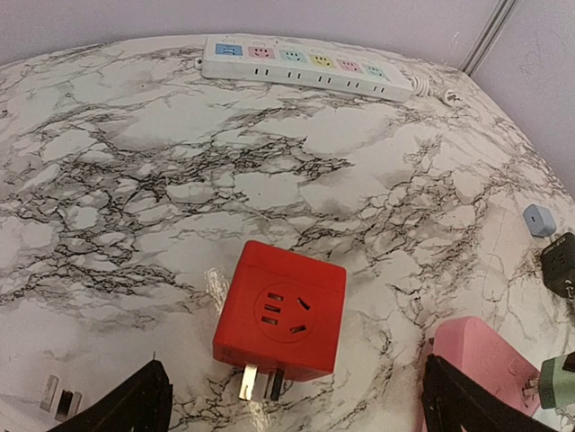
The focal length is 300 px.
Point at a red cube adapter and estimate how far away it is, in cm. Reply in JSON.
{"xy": [280, 319], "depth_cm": 13.9}
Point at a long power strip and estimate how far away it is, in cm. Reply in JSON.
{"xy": [232, 58], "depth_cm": 32.4}
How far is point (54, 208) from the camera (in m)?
0.20
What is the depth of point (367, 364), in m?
0.19
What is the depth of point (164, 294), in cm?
18.8
